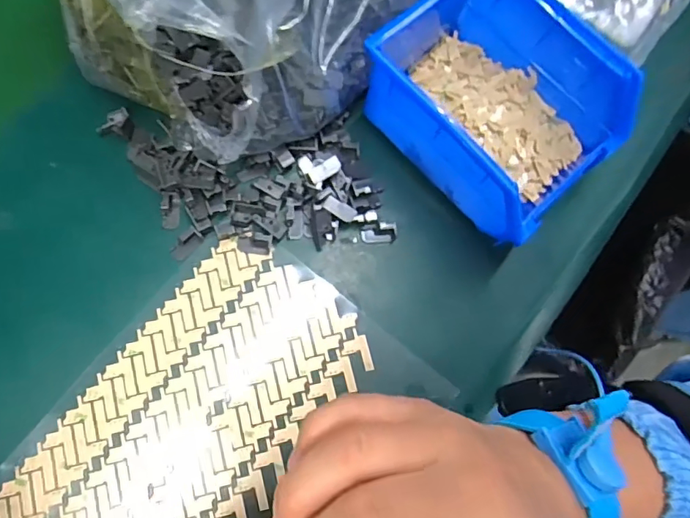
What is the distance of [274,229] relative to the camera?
0.305m

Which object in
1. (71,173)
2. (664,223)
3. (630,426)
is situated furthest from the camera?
(664,223)

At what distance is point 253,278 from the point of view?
0.299 m

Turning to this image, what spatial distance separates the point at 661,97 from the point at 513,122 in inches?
4.85

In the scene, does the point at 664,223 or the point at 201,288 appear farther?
the point at 664,223

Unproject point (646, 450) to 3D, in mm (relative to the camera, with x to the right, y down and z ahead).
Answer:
(124, 80, 211)

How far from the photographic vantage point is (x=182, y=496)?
262mm

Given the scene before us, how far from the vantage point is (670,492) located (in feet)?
0.669

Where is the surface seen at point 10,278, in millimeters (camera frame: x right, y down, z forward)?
(-208, 12, 283)

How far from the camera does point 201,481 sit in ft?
0.869

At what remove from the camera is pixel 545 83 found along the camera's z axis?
327 mm

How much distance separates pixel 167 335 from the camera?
11.10 inches

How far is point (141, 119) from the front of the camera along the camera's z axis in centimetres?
31.3

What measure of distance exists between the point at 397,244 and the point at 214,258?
11.7 centimetres

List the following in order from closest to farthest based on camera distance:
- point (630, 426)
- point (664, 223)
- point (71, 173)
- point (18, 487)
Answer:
point (630, 426) < point (18, 487) < point (71, 173) < point (664, 223)

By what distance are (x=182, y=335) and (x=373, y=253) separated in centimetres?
13.1

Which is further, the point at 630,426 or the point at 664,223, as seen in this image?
the point at 664,223

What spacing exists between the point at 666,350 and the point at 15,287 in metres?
1.268

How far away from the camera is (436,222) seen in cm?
32.8

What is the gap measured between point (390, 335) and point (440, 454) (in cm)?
15.3

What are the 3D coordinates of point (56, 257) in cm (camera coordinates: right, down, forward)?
(-18.3, -0.1, 29.2)

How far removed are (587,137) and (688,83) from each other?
0.113 metres

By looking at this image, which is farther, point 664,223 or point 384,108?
point 664,223
